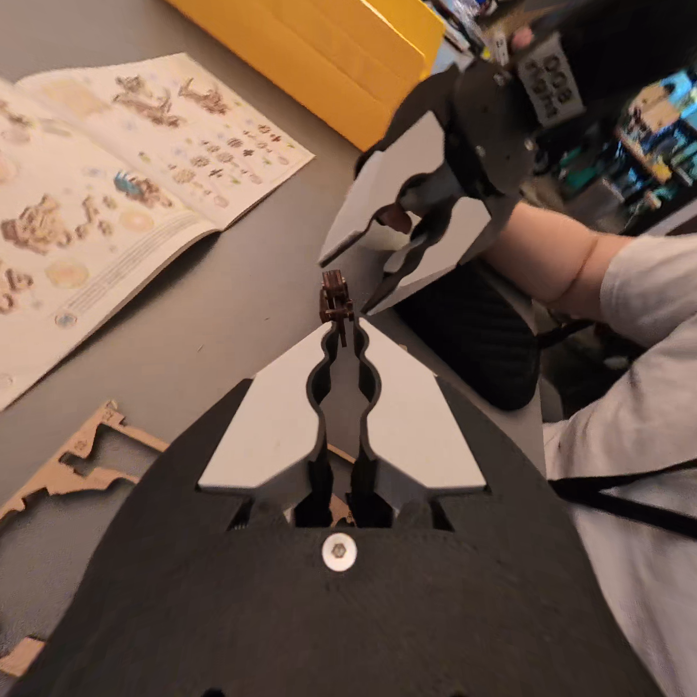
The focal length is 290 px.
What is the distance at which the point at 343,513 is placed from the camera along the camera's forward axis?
6.25 inches

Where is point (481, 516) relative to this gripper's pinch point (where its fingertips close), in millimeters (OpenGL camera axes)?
(27, -48, 94)

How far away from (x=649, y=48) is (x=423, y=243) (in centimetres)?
11.4

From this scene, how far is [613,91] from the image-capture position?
14.0 cm

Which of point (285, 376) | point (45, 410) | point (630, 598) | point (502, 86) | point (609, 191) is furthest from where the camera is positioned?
point (609, 191)

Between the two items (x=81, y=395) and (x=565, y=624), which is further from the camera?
(x=81, y=395)

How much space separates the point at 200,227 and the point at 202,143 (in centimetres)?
10.0

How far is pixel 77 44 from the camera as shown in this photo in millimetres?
215

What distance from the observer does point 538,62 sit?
0.518 ft

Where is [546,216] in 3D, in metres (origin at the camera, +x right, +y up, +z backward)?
(0.220, 0.147, -0.326)

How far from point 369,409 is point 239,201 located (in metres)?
0.208

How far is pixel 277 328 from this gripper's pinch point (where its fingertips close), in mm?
62

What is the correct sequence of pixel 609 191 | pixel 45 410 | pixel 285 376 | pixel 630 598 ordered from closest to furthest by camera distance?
pixel 285 376
pixel 45 410
pixel 630 598
pixel 609 191

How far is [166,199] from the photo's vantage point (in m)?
0.183

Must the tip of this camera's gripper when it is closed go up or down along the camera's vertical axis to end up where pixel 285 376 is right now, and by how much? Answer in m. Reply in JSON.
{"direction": "down", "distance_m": 0.024}

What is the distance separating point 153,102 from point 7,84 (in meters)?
0.081

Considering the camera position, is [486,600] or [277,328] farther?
[277,328]

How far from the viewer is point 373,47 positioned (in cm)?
26.8

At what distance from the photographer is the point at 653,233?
54.2cm

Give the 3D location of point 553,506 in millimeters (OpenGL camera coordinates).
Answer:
(42, -33, -60)

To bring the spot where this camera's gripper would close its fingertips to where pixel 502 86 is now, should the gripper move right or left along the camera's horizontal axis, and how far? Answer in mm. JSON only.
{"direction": "right", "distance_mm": 91}

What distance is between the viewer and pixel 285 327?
19.7 centimetres

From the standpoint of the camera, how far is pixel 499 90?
0.172 m

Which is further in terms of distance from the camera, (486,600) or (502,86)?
(502,86)

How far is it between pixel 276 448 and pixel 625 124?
5.137 meters

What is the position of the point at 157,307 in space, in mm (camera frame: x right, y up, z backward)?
(-107, 23, -163)

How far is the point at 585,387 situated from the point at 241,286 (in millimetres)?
1865
